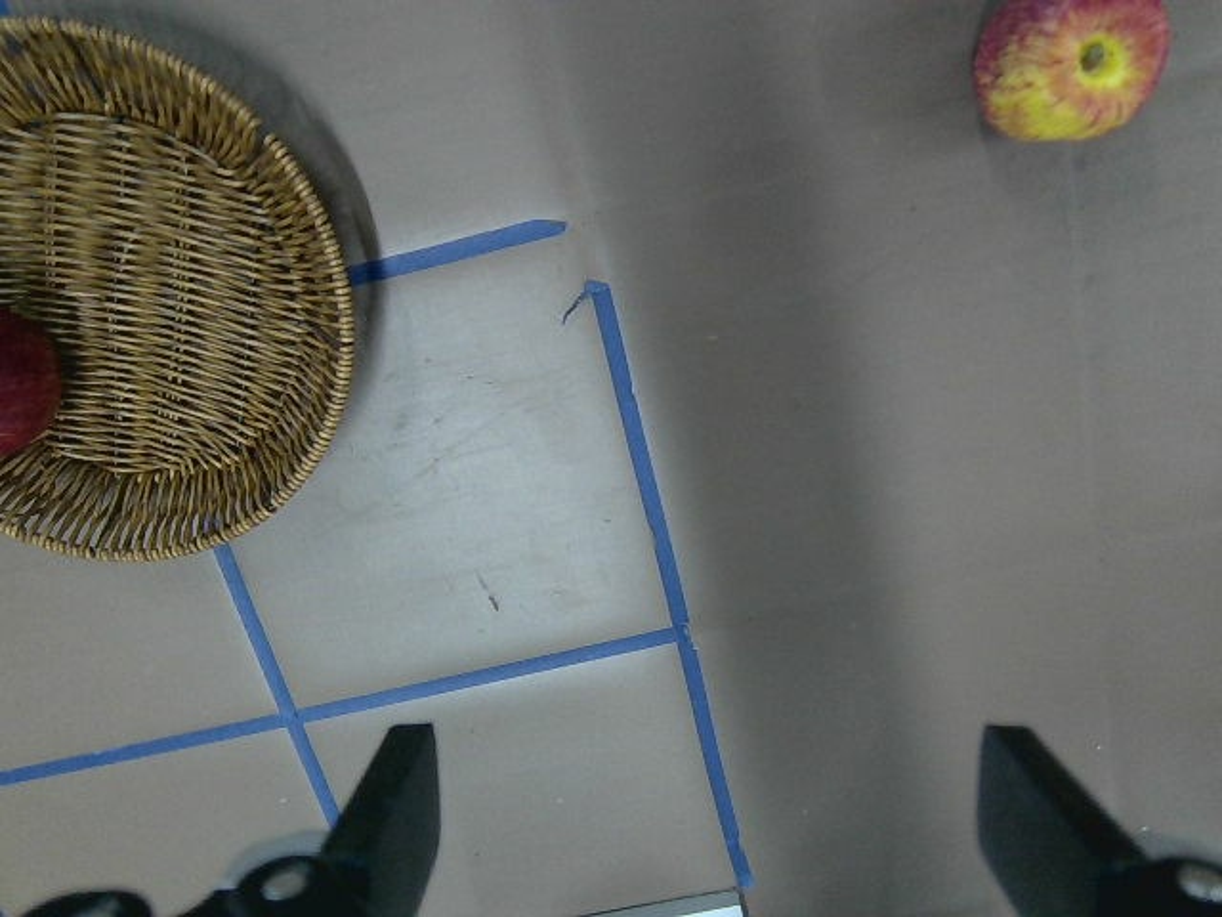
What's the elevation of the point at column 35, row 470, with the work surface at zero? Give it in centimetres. 1.6 cm.
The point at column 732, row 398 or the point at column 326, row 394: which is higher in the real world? The point at column 326, row 394.
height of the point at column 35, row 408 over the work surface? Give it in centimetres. 5.0 cm.
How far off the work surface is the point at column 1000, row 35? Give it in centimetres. 2.9 cm.
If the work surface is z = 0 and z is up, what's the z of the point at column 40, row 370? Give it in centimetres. 4.2 cm.
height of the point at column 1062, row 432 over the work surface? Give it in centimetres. 0.0 cm.
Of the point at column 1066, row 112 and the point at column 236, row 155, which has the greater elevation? The point at column 1066, row 112.
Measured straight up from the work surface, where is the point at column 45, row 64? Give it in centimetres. 2.5 cm.
